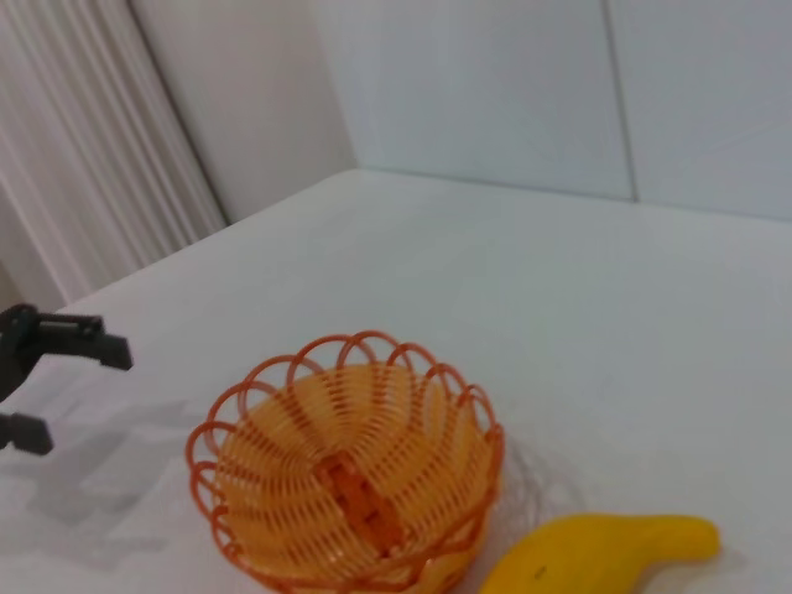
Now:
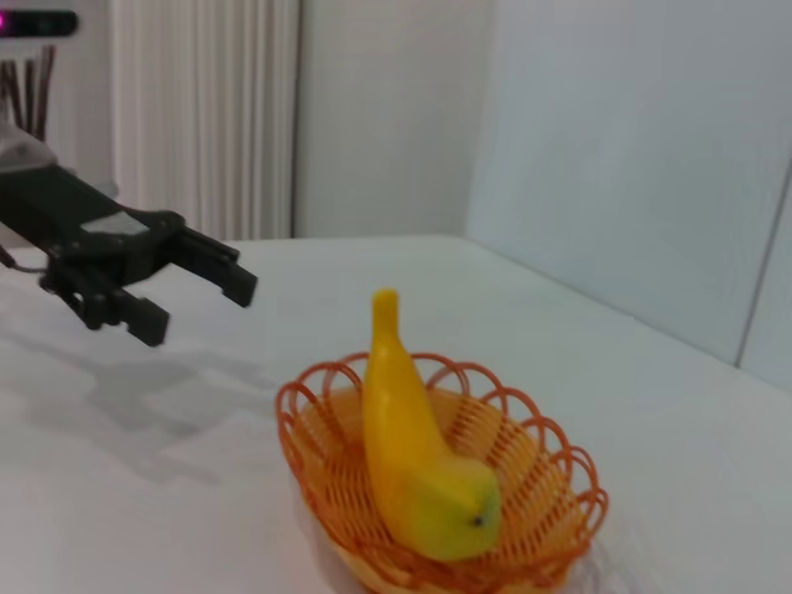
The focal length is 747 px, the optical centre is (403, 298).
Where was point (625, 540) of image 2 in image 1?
[559, 437]
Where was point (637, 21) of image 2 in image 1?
out of view
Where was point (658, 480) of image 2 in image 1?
[581, 359]
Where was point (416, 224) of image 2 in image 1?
[319, 160]
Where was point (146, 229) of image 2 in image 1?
[1, 336]
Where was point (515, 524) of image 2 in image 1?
[447, 474]
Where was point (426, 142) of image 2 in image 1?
[292, 77]
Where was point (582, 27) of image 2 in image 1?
out of view
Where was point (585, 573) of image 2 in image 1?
[527, 494]
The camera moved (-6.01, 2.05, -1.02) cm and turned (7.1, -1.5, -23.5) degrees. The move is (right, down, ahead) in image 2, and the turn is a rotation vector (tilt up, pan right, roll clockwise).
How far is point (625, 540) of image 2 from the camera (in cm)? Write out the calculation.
In image 1: (559, 437)
Lens distortion: small
Without the rotation = (559, 437) rotated by (-7.1, 1.5, 23.5) degrees = (494, 592)
Disparity in x = 494 - 625 = -131 px
Pixels from centre = 494 - 403 = 91 px
Depth = (focal length · move right - pixels from centre · move ahead) / disparity = (747 · (-6.01) - 91 · (-1.02)) / (-131) = (-4489.47 - (-92.82)) / (-131) = -4396.65 / (-131) = 33.6 cm
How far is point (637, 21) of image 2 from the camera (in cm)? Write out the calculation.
In image 1: out of view, so can't triangulate
Depth by eye ≈ 62.8 cm
